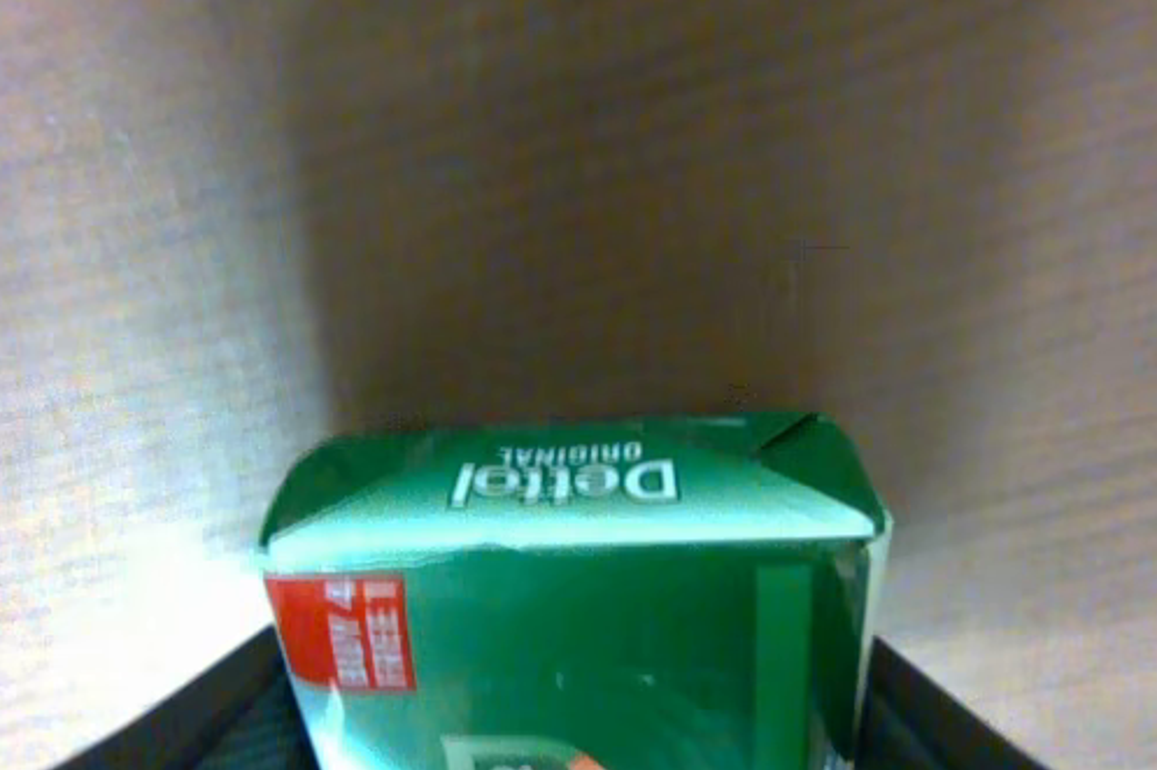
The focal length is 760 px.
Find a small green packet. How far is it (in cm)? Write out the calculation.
Pixel: (571, 594)
Endpoints: (273, 607), (874, 607)
Size in pixels = 874 - 273 = 601 px
True size ~ 5.2 cm
Depth = focal length * true size / size in pixels = 760 * 5.2 / 601 = 6.6 cm
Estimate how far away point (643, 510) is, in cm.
6.3
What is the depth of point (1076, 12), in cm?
6.9
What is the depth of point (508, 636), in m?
0.07
